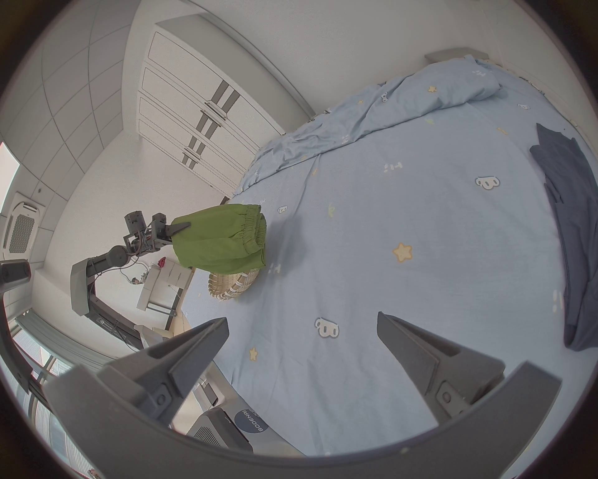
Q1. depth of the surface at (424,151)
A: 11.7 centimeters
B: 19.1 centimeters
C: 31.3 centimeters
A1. C

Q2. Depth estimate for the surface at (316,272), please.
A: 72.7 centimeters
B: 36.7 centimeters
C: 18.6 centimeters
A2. B

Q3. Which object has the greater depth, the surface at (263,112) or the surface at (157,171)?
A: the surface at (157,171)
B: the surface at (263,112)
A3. A

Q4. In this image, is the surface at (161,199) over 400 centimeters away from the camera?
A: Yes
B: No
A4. B

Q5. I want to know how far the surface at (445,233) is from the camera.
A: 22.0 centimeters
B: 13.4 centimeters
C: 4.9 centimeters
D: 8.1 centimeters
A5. A

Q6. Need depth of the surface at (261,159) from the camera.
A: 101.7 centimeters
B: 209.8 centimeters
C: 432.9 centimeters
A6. A

